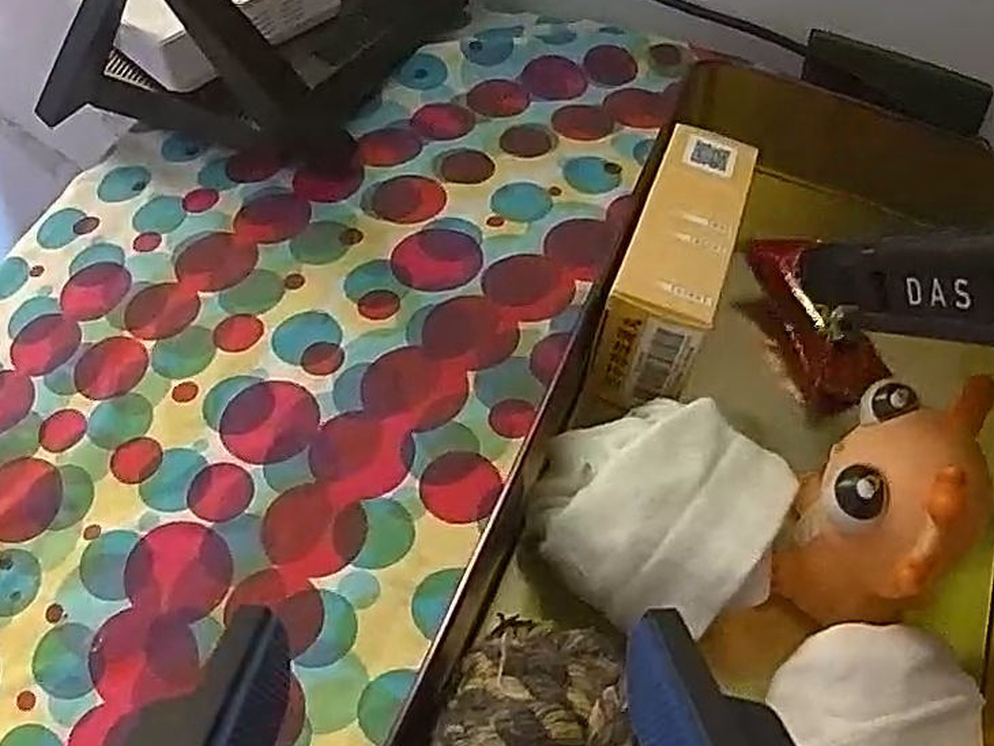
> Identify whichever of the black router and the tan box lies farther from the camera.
black router
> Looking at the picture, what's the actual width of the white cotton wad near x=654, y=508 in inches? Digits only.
2.6
